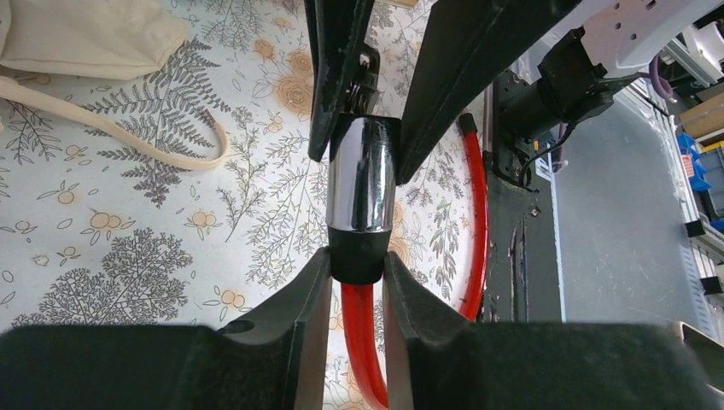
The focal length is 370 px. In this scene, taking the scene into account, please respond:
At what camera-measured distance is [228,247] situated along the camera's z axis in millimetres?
271

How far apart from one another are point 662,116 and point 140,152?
3.466 feet

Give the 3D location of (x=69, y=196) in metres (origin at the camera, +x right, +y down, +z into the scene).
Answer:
(-0.189, -0.008, 0.233)

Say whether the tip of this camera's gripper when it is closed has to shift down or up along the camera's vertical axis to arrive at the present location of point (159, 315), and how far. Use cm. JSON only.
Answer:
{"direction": "down", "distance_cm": 5.0}

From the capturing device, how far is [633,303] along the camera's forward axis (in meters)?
0.507

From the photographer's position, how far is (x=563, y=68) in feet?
1.334

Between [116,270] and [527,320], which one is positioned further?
[527,320]

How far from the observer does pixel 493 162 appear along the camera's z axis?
45.9 cm

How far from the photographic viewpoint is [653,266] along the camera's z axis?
0.573 meters

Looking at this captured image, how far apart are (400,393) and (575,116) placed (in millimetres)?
443

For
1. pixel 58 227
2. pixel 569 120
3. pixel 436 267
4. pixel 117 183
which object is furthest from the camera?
pixel 569 120

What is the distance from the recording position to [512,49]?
94 mm

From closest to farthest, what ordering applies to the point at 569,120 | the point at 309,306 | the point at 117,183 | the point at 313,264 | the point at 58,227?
1. the point at 309,306
2. the point at 313,264
3. the point at 58,227
4. the point at 117,183
5. the point at 569,120

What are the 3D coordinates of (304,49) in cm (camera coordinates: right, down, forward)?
(-6.1, -16.4, 37.7)

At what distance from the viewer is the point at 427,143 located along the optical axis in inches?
4.75

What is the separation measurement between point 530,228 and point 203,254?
37.1 cm

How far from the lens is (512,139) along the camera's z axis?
48.1 cm

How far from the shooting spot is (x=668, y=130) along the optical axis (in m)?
0.837

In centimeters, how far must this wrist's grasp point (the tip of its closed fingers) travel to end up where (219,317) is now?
15.1

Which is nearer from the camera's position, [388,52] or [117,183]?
[117,183]

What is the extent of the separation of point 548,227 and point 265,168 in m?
0.362

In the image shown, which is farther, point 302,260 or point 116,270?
point 302,260

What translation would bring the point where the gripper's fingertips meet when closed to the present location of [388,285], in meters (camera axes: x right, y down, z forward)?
(0.009, 0.004, -0.043)

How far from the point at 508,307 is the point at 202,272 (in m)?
0.303

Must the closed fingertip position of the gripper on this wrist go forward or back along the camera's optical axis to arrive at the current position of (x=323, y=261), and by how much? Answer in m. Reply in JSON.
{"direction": "back", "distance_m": 0.024}

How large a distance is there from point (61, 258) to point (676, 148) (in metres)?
1.085

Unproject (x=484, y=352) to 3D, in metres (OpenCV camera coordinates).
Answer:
(0.012, 0.014, 0.036)
